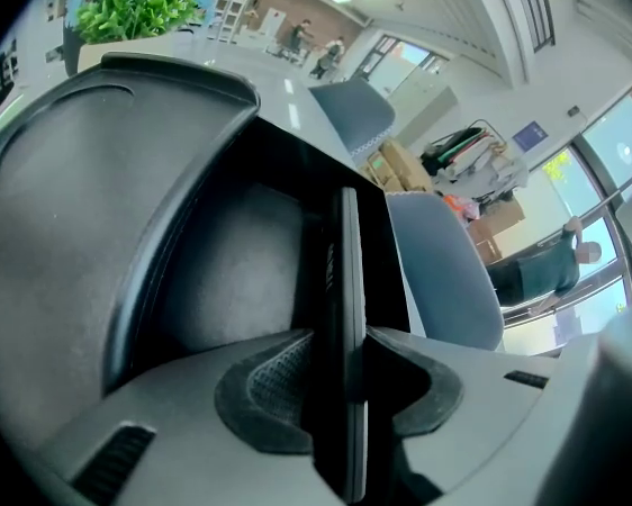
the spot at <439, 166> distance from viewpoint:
6.6 feet.
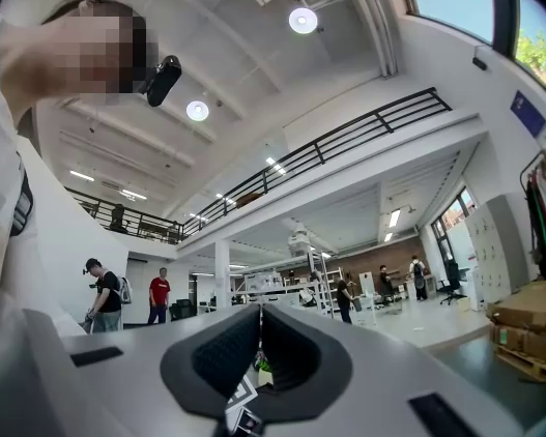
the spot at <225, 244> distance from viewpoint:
13.1 feet.
